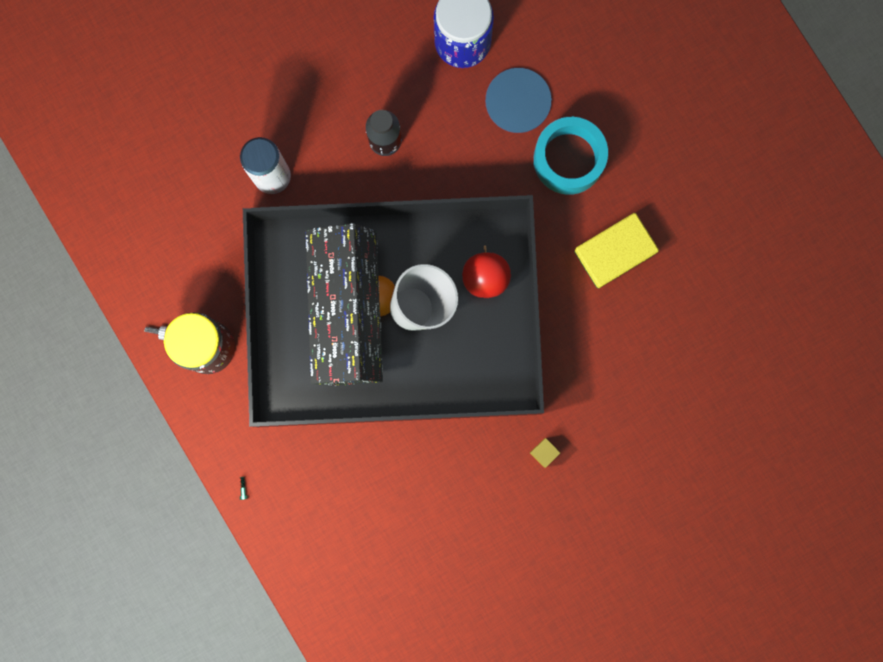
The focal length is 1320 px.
range to the cup at (423, 298) - 1.8 metres
camera range to the coaster at (518, 100) - 1.9 metres
sensor-to-box at (343, 305) distance - 1.8 metres
distance between the box at (343, 305) and the cube at (544, 452) - 0.3 metres
camera range to the cube at (544, 452) - 1.8 metres
